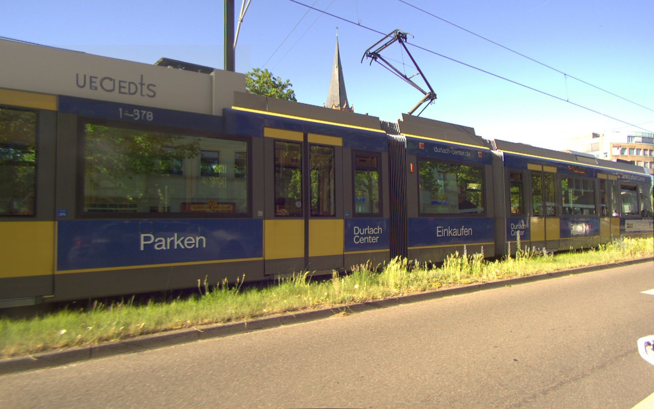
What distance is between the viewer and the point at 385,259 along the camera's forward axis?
621 cm

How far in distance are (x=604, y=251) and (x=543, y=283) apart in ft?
16.3

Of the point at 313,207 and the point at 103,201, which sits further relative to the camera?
the point at 313,207

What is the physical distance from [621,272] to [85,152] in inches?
422

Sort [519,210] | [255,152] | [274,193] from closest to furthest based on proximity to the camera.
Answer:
[274,193] → [255,152] → [519,210]

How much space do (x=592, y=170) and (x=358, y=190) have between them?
9965 millimetres

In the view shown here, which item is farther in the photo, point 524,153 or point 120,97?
point 524,153

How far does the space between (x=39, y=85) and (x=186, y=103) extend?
1.68m

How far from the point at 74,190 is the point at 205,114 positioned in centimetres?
194

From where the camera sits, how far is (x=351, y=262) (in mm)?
6278

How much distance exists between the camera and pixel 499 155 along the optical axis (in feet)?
28.9

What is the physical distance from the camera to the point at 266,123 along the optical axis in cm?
557

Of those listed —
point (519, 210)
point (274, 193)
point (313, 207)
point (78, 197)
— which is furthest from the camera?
point (519, 210)

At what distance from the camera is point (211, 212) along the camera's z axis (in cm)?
507

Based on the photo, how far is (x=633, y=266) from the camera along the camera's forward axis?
28.3ft

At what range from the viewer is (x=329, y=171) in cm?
615

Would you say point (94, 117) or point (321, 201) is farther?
point (321, 201)

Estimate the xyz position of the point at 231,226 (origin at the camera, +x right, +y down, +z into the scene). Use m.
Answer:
(-1.53, 0.30, 5.22)

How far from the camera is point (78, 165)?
13.9 ft

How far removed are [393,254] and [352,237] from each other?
3.28 ft

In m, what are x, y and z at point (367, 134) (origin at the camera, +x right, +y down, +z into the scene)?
(0.78, -1.42, 6.82)

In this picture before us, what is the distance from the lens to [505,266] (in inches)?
285

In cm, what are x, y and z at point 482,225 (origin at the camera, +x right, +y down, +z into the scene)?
(384, 43, 841)
